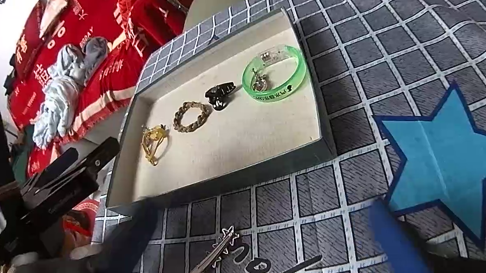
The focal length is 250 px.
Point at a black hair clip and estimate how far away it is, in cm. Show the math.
Position in the image: (218, 94)
Edge pixels: (210, 103), (234, 84)
Apparent span = √((234 - 210)² + (103 - 84)²) = 31 px
Physical span ≈ 3.7 cm
Depth = focal length · physical span / apparent span = 250 · 3.7 / 31 = 29.8 cm
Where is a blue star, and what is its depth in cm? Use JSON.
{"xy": [450, 159], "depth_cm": 14.8}
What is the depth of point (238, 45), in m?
0.341
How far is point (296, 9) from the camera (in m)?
0.343
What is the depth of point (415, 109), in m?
0.182
